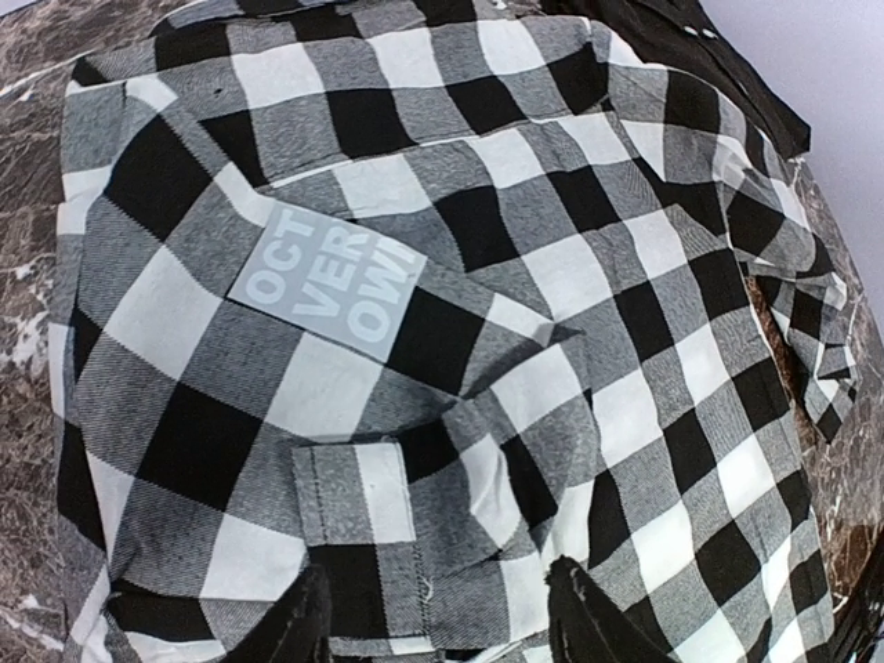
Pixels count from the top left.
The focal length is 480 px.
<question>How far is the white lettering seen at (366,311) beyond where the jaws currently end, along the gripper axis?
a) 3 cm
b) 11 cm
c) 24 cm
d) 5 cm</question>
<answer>b) 11 cm</answer>
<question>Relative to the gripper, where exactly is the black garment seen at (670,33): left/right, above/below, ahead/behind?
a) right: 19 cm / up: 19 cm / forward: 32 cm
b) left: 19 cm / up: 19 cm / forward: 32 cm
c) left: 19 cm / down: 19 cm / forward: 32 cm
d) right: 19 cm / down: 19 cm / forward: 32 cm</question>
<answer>a) right: 19 cm / up: 19 cm / forward: 32 cm</answer>
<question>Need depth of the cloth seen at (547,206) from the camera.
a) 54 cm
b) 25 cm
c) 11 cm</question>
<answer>b) 25 cm</answer>
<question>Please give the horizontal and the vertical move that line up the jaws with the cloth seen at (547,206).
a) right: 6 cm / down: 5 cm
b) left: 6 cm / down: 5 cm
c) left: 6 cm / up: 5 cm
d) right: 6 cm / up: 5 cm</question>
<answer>d) right: 6 cm / up: 5 cm</answer>
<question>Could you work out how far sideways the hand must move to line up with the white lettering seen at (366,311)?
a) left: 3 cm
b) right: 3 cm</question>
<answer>a) left: 3 cm</answer>
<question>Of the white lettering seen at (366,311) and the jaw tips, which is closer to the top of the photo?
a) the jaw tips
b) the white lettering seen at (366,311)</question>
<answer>b) the white lettering seen at (366,311)</answer>
